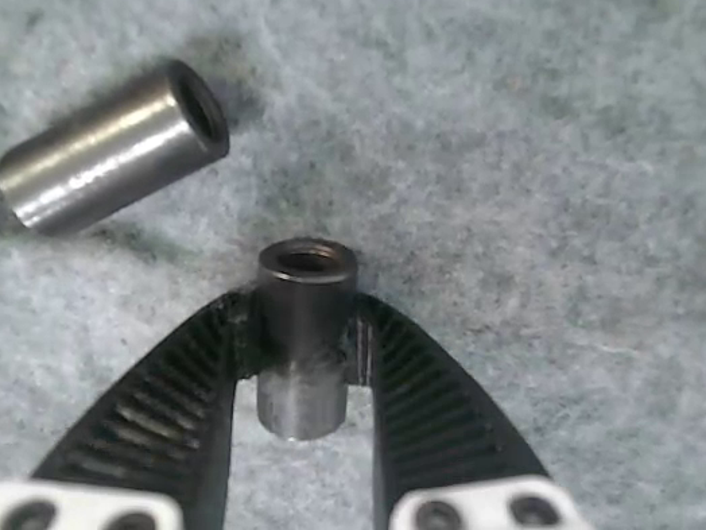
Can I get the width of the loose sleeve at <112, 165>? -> 17 millimetres
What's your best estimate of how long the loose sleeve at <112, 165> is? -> 38 millimetres
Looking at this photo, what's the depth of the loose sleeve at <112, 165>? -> 96 millimetres
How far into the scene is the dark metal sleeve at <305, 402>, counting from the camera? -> 110 millimetres
